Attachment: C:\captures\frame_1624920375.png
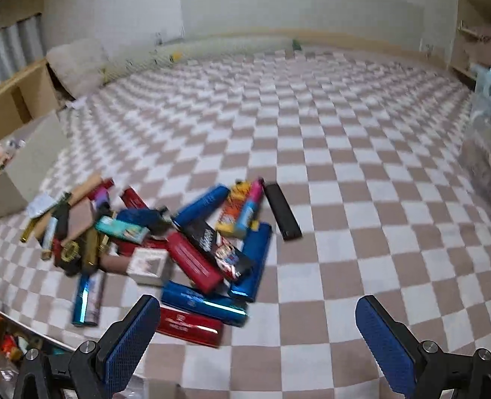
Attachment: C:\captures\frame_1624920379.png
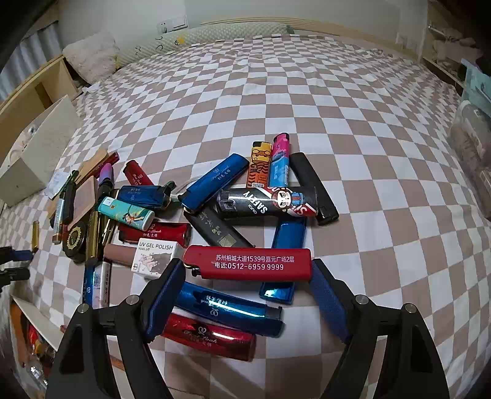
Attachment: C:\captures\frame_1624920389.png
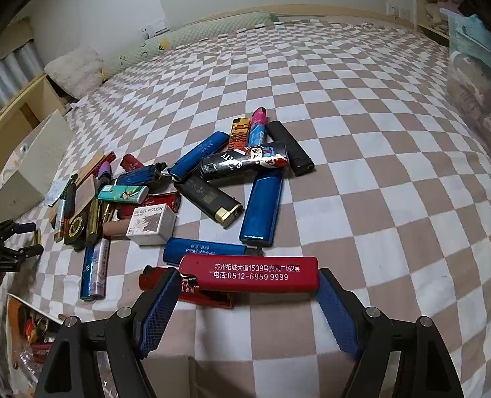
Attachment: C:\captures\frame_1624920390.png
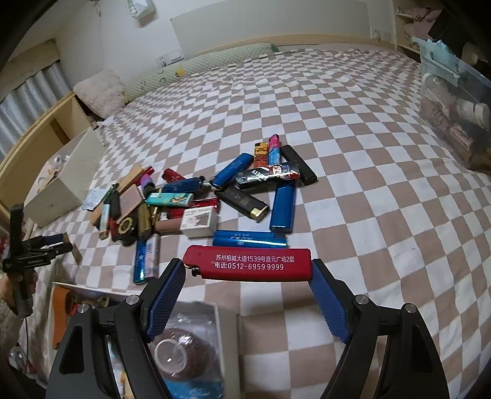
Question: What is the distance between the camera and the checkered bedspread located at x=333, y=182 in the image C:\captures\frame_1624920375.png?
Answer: 280 mm.

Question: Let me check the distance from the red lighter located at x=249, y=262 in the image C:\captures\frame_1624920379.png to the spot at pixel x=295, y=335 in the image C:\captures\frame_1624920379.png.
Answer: 66 mm.

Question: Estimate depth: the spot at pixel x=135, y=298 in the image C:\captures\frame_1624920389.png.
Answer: 142 mm.

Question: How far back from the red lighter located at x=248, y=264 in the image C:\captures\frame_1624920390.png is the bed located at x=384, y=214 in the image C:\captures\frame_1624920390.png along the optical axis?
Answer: 67 mm.

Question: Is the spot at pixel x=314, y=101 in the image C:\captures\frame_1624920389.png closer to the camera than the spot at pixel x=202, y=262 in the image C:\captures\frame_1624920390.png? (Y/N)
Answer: N.

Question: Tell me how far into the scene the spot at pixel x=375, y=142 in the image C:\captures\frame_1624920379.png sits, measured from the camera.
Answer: 197 mm.

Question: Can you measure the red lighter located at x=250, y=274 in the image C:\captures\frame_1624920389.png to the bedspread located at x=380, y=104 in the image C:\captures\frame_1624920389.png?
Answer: 277 mm.

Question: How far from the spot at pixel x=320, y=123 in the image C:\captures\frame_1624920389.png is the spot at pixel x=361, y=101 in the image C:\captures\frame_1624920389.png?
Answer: 87 mm.

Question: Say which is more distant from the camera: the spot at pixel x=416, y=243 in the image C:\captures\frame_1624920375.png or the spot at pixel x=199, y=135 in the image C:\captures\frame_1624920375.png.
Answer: The spot at pixel x=199, y=135 in the image C:\captures\frame_1624920375.png.

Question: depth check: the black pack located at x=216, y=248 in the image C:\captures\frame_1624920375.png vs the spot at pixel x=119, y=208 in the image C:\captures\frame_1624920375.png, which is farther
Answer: The spot at pixel x=119, y=208 in the image C:\captures\frame_1624920375.png.

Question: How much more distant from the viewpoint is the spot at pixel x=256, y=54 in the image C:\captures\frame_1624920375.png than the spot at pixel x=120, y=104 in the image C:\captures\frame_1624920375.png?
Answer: 176 mm.

